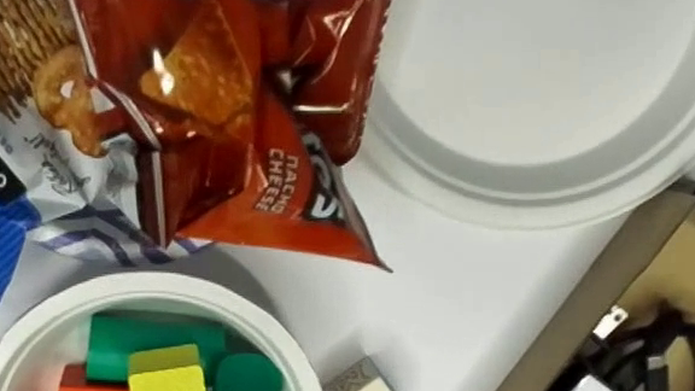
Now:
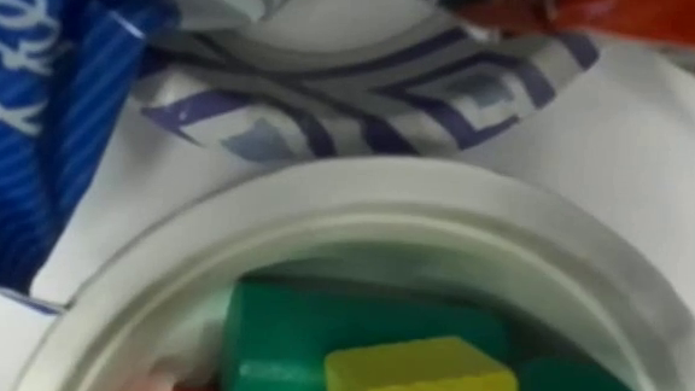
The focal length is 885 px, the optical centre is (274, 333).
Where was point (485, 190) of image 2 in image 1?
[190, 285]
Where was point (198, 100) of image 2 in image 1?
[61, 237]
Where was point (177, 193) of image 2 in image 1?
[64, 267]
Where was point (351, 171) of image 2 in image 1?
[127, 276]
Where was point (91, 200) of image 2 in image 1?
[19, 272]
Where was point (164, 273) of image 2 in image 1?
[45, 322]
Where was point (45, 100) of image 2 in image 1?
out of view
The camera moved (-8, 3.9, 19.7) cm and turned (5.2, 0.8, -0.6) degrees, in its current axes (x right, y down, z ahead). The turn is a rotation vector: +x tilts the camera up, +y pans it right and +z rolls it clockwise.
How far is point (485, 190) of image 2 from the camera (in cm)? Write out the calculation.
Match in image 1: (190, 285)
Lens distortion: small
Corrected for the turn = (190, 285) rotated by (-5.2, -0.8, 0.6) degrees = (178, 364)
Shift in x = 178 - 485 = -307 px
Pixels from centre = 178 - 274 = -96 px
Depth = (focal length × move right - pixels from centre × move ahead) / shift = (885 × (-8) - (-96) × 19.7) / (-307) = (-7080 - (-1891.2)) / (-307) = -5188.8 / (-307) = 16.9 cm
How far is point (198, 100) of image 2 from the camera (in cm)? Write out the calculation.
Match in image 1: (61, 237)
Lens distortion: small
Corrected for the turn = (61, 237) rotated by (-5.2, -0.8, 0.6) degrees = (50, 315)
Shift in y = 315 - 100 = 215 px
Pixels from centre = 315 - 333 = -18 px
Depth = (focal length × move down - pixels from centre × move ahead) / shift = (885 × 3.9 - (-18) × 19.7) / 215 = (3451.5 - (-354.6)) / 215 = 3806.1 / 215 = 17.7 cm
